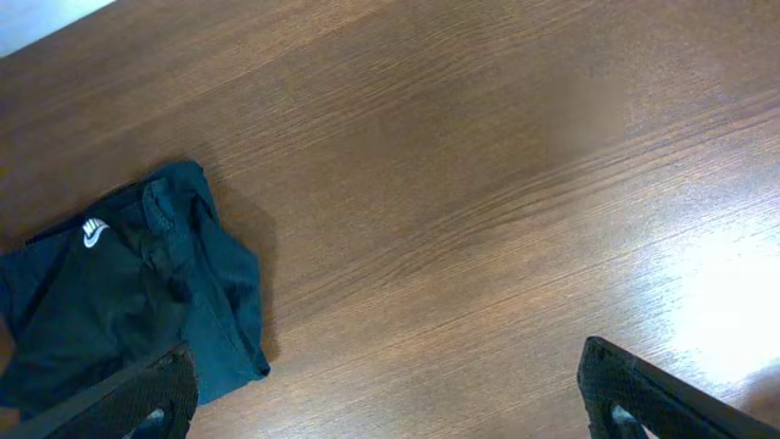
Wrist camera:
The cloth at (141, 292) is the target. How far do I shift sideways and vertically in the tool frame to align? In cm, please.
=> It's 24.7 cm left and 16.2 cm down in the gripper's frame.
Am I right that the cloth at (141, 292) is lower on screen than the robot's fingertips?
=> No.
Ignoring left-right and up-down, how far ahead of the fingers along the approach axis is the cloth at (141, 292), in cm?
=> Around 24.5 cm to go.
